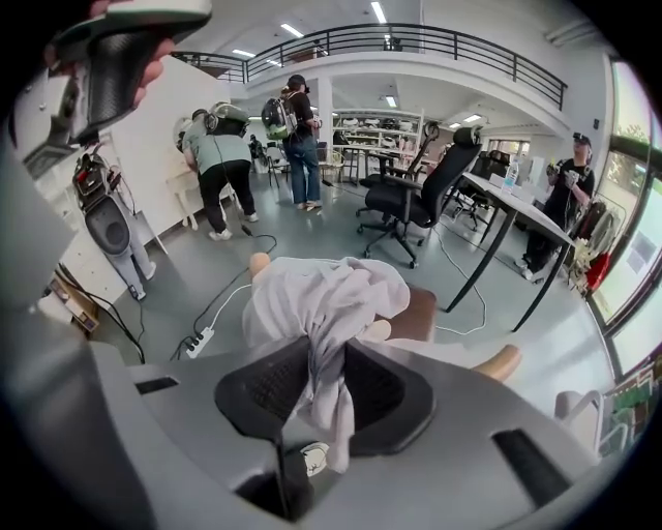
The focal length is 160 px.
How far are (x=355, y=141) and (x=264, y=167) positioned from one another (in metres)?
3.22

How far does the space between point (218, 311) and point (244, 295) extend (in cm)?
21.9

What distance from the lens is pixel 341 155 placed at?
3.35m

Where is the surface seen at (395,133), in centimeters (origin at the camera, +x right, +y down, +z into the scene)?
(148.1, -299.0, 283.7)

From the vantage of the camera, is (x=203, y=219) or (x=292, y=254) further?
(x=203, y=219)

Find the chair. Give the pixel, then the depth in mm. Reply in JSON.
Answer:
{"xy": [419, 317], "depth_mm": 447}

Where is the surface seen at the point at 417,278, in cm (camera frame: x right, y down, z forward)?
(69.9, 13.1, 117.3)

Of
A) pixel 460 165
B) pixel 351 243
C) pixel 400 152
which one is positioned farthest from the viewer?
pixel 400 152

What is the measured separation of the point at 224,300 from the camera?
100.7 cm

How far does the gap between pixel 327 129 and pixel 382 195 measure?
3.34 m

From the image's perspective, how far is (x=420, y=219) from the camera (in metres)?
1.08

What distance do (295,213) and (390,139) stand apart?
3.18 meters

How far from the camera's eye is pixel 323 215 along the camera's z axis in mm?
1966

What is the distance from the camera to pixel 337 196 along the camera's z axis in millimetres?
2535

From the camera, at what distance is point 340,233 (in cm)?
164.0

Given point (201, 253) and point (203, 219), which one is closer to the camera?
point (201, 253)

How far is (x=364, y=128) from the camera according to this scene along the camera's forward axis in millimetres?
3000

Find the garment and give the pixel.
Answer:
(321, 300)

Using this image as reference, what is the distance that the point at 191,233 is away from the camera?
178.1cm
